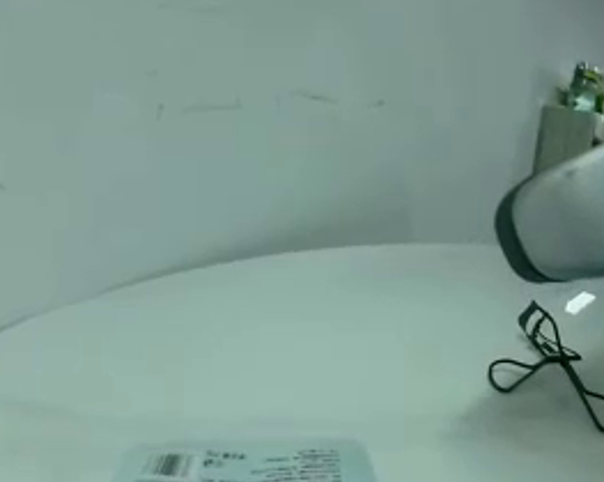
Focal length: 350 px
[request] Which sits closer to the camera, pixel (448, 237) or pixel (141, 375), in this frame?
[reply] Looks like pixel (141, 375).
[request] Give me the range from the camera to pixel (318, 363).
[reply] Roughly 20.2 centimetres.
[request] Work out how far pixel (79, 292) is from the camera's viewpoint.
[reply] About 31.5 centimetres.
[request] Is pixel (118, 421) set back farther from the camera than pixel (570, 136)? Return a boolean.
[reply] false
[request] Say the depth of pixel (577, 299).
[reply] It's roughly 30.8 centimetres from the lens.
[request] How far is pixel (79, 292) located from pixel (570, 136)?
[reply] The distance is about 99.1 centimetres.
[request] Could you tell me how far apart pixel (141, 375) and pixel (118, 421) really are?
[reply] I'd say 4.1 centimetres.
